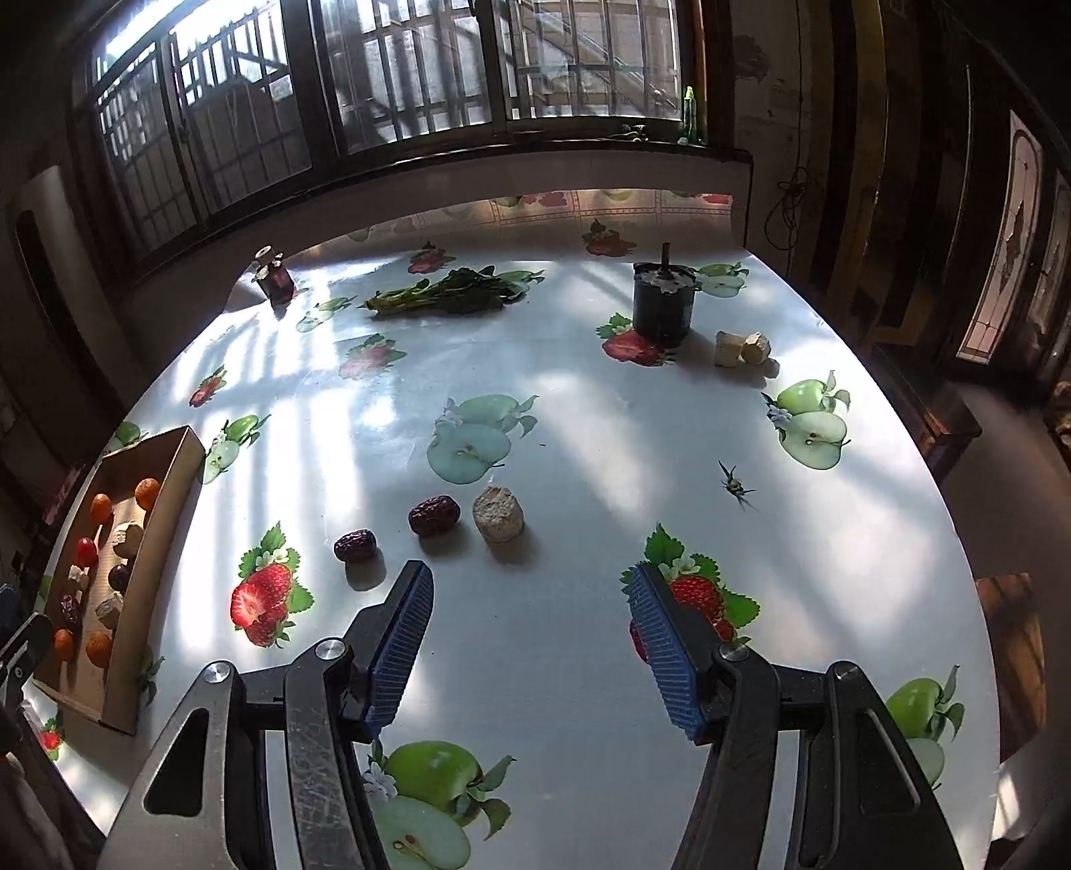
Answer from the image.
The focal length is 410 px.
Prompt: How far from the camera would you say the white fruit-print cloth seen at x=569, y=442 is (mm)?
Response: approx. 287 millimeters

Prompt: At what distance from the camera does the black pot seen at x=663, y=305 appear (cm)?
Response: approx. 33.1 centimeters

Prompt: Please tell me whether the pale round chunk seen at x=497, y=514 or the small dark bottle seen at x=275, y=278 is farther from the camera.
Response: the small dark bottle

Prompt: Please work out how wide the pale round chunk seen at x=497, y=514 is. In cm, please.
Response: approx. 2.7 centimeters

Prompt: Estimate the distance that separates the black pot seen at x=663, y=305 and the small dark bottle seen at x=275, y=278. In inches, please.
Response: approx. 24.5 inches

